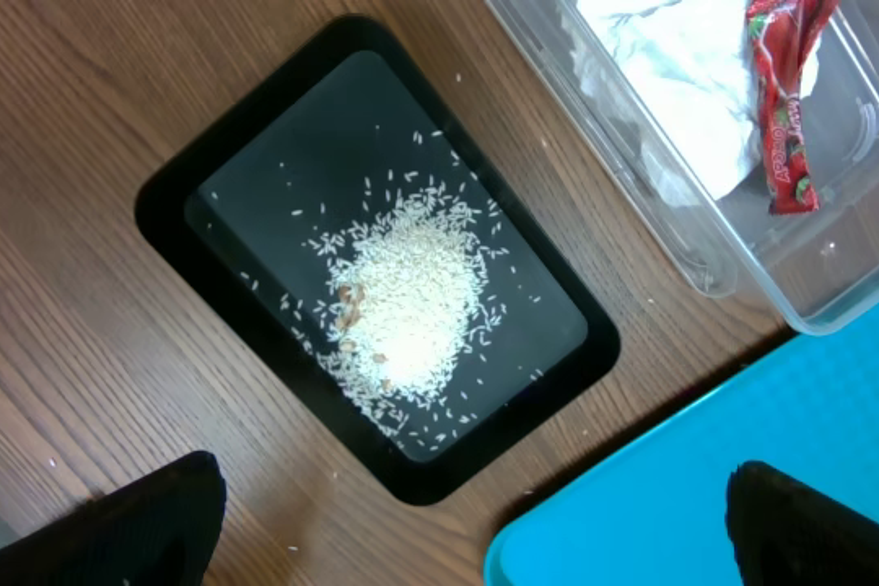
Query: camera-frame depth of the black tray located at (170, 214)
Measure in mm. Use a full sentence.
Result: The distance from the camera to the black tray located at (170, 214) is 344 mm.
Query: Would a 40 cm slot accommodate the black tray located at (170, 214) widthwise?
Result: yes
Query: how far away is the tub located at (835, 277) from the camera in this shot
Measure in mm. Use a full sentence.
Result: From where the picture was taken, the tub located at (835, 277) is about 390 mm away.
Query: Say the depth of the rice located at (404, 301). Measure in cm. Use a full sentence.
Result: In this image, the depth of the rice located at (404, 301) is roughly 36.8 cm.
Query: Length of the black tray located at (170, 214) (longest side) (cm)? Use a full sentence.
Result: The estimated length of the black tray located at (170, 214) is 29.8 cm.
